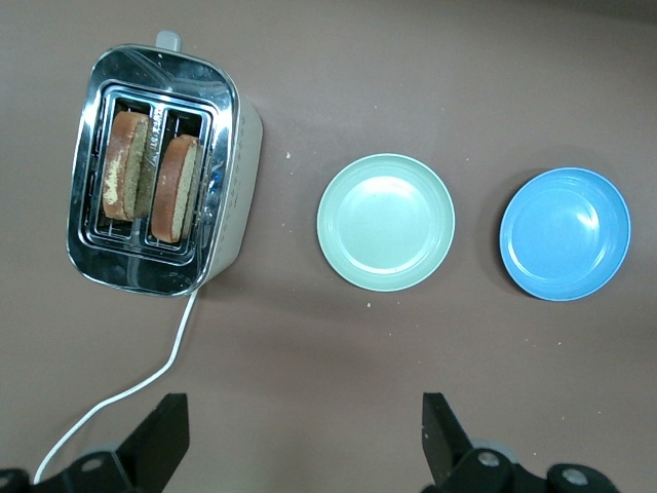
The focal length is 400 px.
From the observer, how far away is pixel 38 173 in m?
0.572

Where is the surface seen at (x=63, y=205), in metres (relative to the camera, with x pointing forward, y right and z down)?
(0.579, -0.395, -0.066)

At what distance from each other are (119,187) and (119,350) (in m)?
0.357

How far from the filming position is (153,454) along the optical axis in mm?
122

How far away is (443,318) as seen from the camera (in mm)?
620

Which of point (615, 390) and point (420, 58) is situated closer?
point (420, 58)

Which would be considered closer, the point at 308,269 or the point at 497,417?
the point at 308,269

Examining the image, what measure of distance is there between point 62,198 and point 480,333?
66.5 centimetres

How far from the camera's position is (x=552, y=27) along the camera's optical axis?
569 mm

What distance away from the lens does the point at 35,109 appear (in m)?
0.561

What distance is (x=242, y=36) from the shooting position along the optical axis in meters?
0.558

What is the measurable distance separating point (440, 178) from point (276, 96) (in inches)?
10.55

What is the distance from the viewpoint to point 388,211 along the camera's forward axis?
587 mm

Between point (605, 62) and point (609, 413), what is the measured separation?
0.552 meters

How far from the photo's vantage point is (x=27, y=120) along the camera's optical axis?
56.3 centimetres

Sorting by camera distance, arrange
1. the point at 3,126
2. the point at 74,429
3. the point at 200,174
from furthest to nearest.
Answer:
the point at 74,429
the point at 3,126
the point at 200,174

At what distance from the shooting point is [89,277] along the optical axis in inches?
16.28

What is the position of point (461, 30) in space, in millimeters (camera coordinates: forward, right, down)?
(565, 186, -316)

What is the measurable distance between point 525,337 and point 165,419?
24.43 inches

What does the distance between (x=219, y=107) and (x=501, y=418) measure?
623 mm

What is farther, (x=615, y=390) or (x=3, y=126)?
(x=615, y=390)

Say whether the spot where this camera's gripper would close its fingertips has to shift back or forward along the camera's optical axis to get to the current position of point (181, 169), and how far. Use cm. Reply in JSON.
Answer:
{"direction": "forward", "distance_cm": 19.8}

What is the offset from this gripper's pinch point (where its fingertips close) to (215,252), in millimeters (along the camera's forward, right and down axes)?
(267, -116, -61)

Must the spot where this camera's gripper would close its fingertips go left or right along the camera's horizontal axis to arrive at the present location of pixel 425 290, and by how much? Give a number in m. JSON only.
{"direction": "right", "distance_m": 0.155}

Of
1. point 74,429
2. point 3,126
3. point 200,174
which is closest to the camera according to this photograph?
point 200,174

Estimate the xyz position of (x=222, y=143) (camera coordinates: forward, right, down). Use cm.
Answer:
(40.0, -11.0, -10.8)

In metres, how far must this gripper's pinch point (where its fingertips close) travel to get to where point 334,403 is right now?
0.503
